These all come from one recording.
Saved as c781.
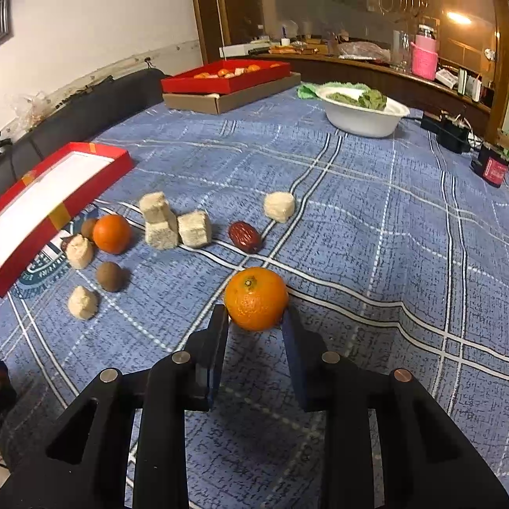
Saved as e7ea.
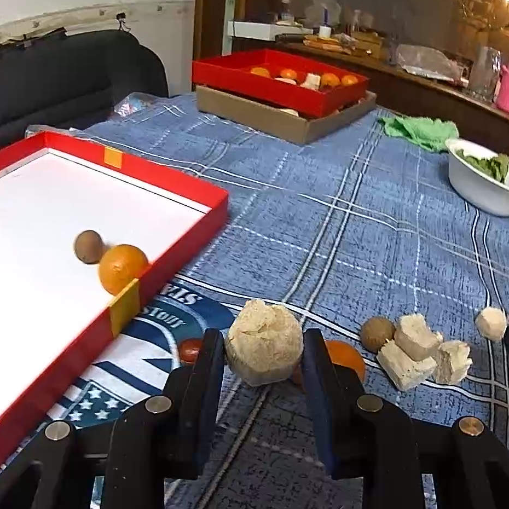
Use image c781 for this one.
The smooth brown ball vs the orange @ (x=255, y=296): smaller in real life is the smooth brown ball.
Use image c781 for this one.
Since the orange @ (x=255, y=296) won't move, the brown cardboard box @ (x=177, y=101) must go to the right in the image to meet it.
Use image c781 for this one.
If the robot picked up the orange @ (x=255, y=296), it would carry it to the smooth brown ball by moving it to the left in the frame.
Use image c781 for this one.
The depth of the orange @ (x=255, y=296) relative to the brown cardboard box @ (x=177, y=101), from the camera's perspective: closer.
